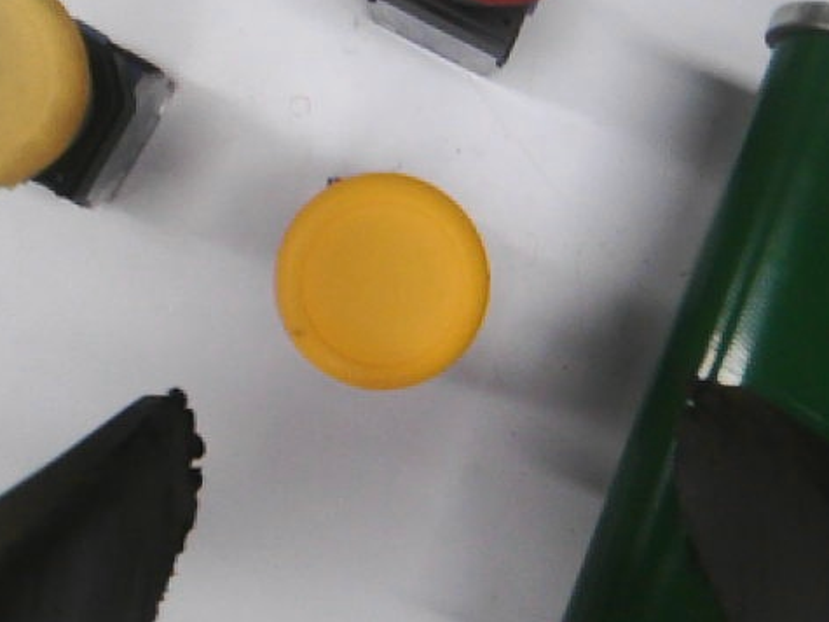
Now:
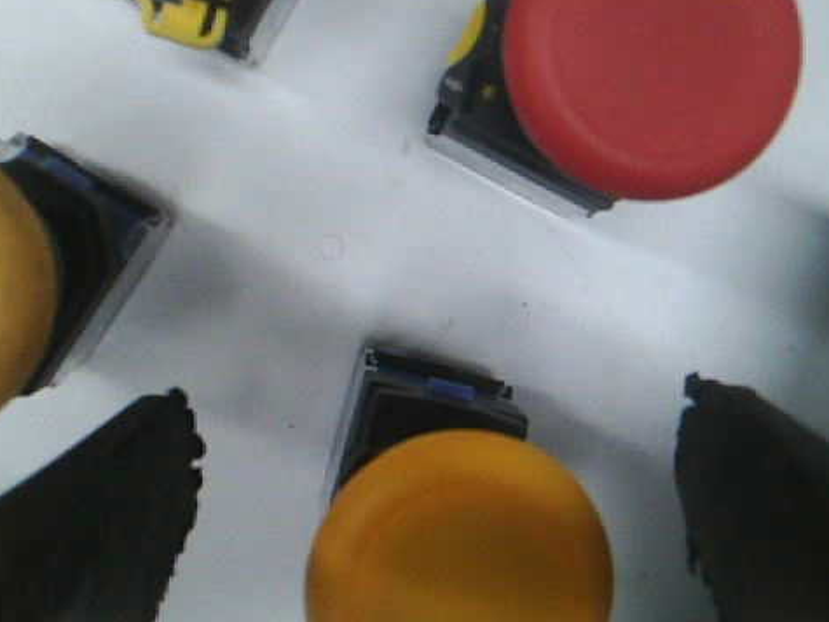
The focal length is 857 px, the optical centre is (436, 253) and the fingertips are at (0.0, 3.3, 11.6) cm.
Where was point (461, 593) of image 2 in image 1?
[381, 276]
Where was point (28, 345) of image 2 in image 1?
[74, 106]
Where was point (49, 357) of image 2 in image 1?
[86, 166]
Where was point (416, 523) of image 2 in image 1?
[348, 230]
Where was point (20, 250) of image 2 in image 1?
[64, 37]
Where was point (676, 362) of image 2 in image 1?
[582, 195]
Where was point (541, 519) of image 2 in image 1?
[435, 226]
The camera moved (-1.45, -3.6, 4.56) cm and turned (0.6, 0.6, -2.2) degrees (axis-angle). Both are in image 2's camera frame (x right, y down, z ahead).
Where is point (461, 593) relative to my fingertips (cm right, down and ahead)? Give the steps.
In image 1: (381, 276)
Lens distortion: small
Without the rotation = (381, 276) rotated by (-0.6, -0.6, 2.2) degrees = (371, 283)
Shift in y = 283 - 593 = -310 px
Pixels from centre = 283 - 253 = 30 px
Depth = (focal length * move down - pixels from centre * move ahead) / shift = (857 * (-3.6) - 30 * 4.56) / (-310) = (-3085.2 - 136.8) / (-310) = -3222 / (-310) = 10.4 cm
Right of the camera = (x - centre x) * depth / focal length = (461 - 436) * 10.4 / 857 = 0.3 cm
Down from the camera = (y - centre y) * depth / focal length = (593 - 253) * 10.4 / 857 = 4.1 cm
From the fingertips = (right, down, depth) - fingertips = (0.3, 4.1, 10.4) - (0.0, 3.3, 11.6) = (0.3, 0.8, -1.2) cm
Would the fingertips close on that exact spot? yes
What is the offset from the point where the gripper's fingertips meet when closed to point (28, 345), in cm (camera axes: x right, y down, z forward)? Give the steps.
In image 1: (74, 106)
Lens distortion: small
Without the rotation = (74, 106) rotated by (-0.6, -0.6, 2.2) degrees = (70, 101)
Shift in y = 101 - 345 = -244 px
Pixels from centre = 101 - 253 = -152 px
Depth = (focal length * move down - pixels from centre * move ahead) / shift = (857 * (-3.6) - (-152) * 4.56) / (-244) = (-3085.2 - (-693.12)) / (-244) = -2392.08 / (-244) = 9.8 cm
Right of the camera = (x - centre x) * depth / focal length = (28 - 436) * 9.8 / 857 = -4.7 cm
Down from the camera = (y - centre y) * depth / focal length = (345 - 253) * 9.8 / 857 = 1.1 cm
From the fingertips = (right, down, depth) - fingertips = (-4.7, 1.1, 9.8) - (0.0, 3.3, 11.6) = (-4.7, -2.2, -1.8) cm
Would the fingertips close on that exact spot? no
